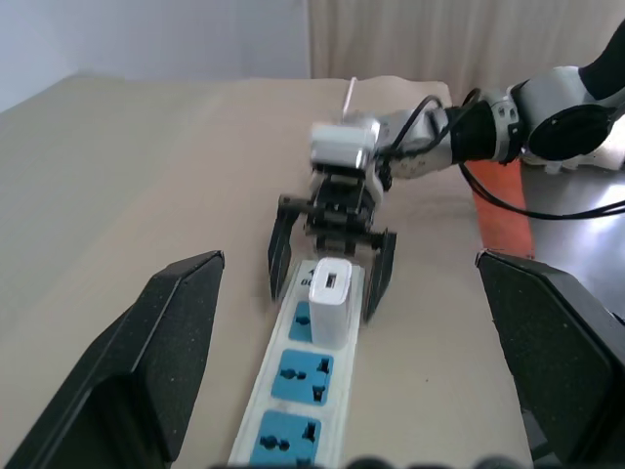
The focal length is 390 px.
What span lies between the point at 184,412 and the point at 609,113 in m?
0.39

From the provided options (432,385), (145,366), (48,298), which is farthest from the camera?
(48,298)

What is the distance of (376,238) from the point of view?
0.32 meters

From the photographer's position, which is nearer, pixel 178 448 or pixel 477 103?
pixel 178 448

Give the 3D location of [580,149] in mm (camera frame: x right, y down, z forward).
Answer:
(234, -75, 335)

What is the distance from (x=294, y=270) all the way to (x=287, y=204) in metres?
0.06

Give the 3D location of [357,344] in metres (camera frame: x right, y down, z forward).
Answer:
(0.034, 0.082, 0.290)

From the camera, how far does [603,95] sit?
0.31m

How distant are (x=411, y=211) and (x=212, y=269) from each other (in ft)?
1.12

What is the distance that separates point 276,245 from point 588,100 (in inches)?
11.03

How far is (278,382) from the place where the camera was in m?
0.26

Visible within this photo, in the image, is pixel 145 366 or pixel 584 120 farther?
pixel 584 120

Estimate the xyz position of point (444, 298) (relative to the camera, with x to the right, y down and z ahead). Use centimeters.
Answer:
(11.0, 5.3, 32.2)

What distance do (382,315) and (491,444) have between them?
0.11m

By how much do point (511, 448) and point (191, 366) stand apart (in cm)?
23.6

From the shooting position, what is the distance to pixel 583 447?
0.07 metres

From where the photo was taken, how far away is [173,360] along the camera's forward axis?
0.07 meters

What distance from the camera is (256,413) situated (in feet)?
0.81

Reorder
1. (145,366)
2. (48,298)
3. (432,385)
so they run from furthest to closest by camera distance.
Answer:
(48,298), (432,385), (145,366)

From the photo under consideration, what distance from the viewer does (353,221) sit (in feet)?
1.03

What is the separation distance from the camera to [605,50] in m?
0.31

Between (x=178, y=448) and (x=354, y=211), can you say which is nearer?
(x=178, y=448)

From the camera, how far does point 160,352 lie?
6.5cm
